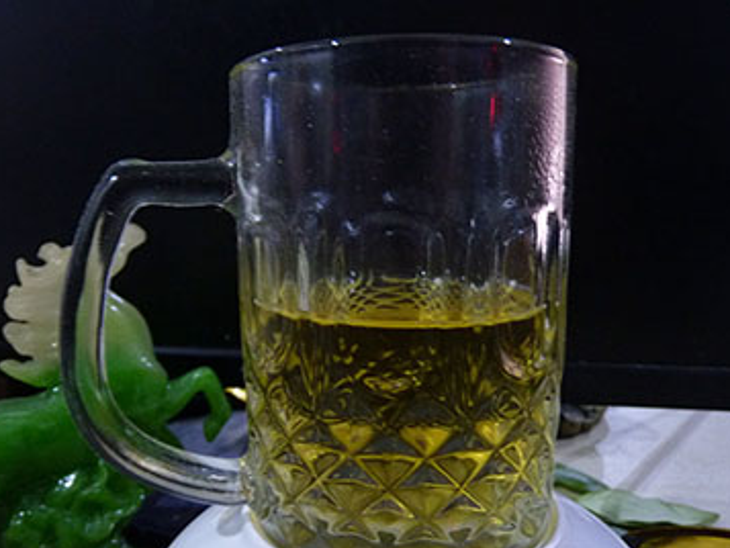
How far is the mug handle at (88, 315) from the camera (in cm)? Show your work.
Edge pixels: (145, 161), (153, 487)
True span ≈ 8.4 cm
Span in pixels = sqrt((153 - 145)^2 + (487 - 161)^2) = 326 px
Focal length ≈ 640 px
Distance = focal length * true span / span in pixels = 640 * 8.4 / 326 = 16.5 cm
